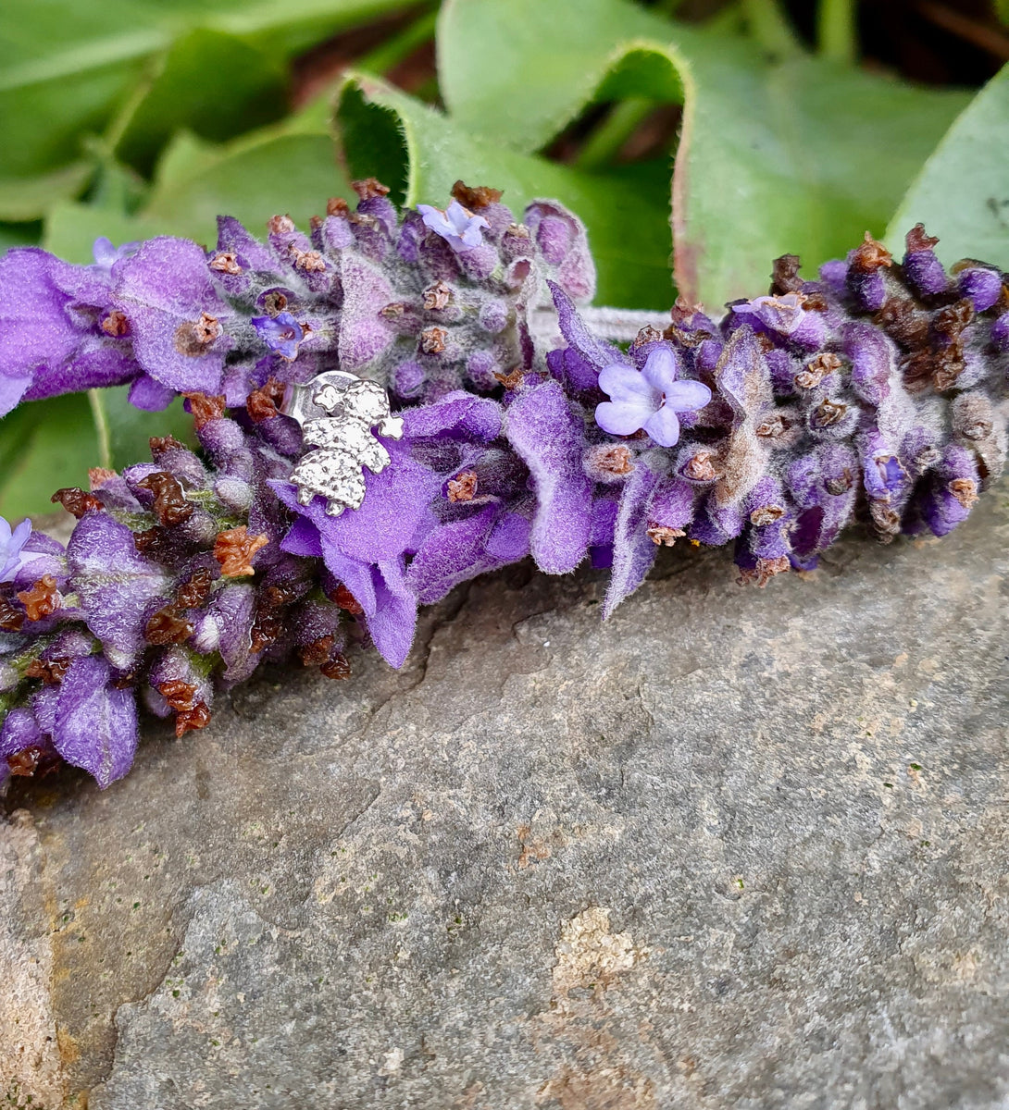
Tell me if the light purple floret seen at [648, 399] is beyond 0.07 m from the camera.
Yes.

